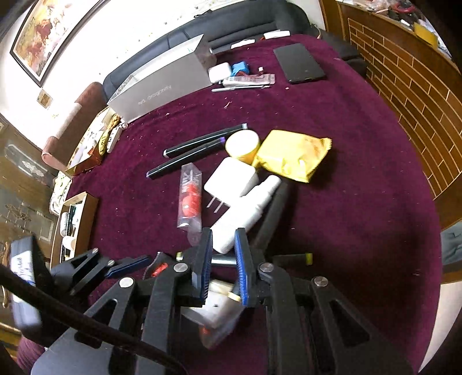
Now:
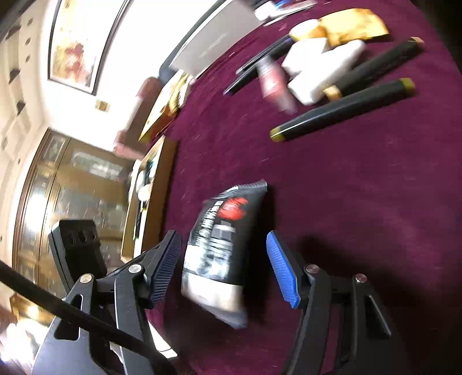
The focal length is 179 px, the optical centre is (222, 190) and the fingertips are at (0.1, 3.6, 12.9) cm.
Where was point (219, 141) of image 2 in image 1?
[134, 231]
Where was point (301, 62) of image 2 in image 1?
[222, 188]
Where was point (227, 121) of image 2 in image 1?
[144, 212]
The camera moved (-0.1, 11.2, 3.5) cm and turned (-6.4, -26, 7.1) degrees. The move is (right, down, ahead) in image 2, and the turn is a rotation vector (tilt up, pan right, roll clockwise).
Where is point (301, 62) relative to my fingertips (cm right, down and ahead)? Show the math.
In image 1: (222, 188)
Lens distortion: too large to triangulate
Estimated depth ≈ 13.6 cm
Right of the camera ≈ 8.2 cm
Down from the camera ≈ -13.3 cm
From the fingertips = (right, down, depth) − fingertips = (8.2, -13.3, 13.6) − (0.1, 3.6, 12.9) = (8.1, -16.9, 0.7) cm
Between the fingers? no
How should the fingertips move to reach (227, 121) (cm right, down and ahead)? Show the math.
In image 1: (144, 212)
Lens distortion: too large to triangulate
Estimated depth ≈ 25.0 cm
Right of the camera ≈ 0.9 cm
Down from the camera ≈ -10.1 cm
From the fingertips = (right, down, depth) − fingertips = (0.9, -10.1, 25.0) − (0.1, 3.6, 12.9) = (0.8, -13.7, 12.1) cm
Between the fingers? no
